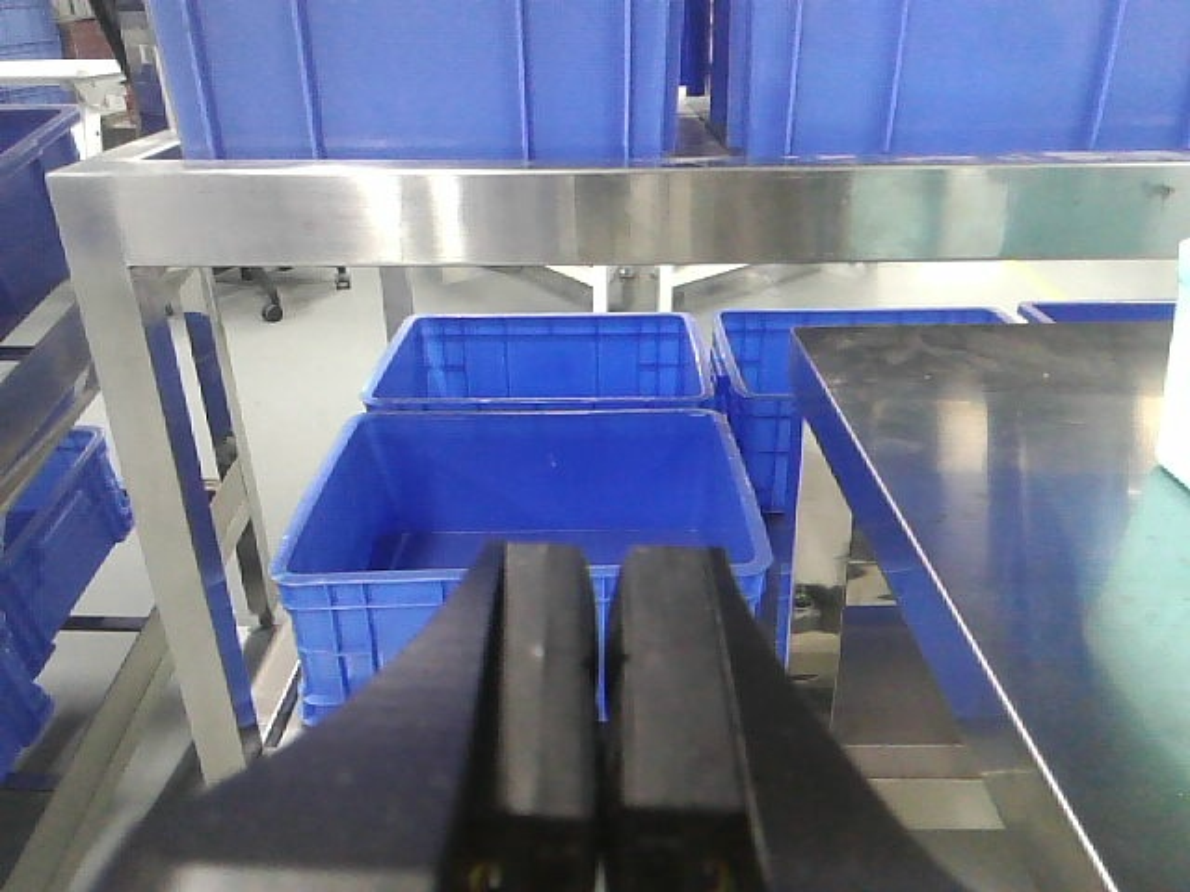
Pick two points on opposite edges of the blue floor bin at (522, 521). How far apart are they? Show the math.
Physical size: about 43.3 cm
Edges: (277, 584), (740, 466)
Apparent size = sqrt((740 - 277)^2 + (584 - 466)^2) = 478 px
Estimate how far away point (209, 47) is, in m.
0.563
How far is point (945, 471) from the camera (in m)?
0.423
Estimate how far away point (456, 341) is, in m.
1.313
